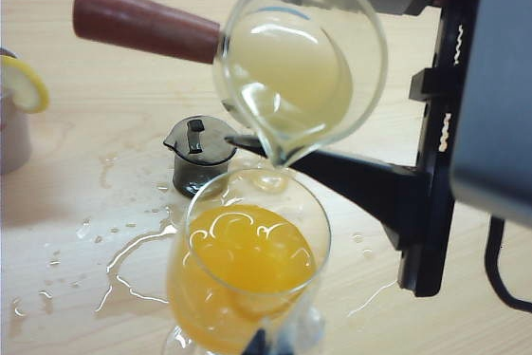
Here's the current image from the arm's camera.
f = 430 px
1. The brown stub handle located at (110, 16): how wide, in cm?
1.6
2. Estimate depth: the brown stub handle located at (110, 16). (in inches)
5.4
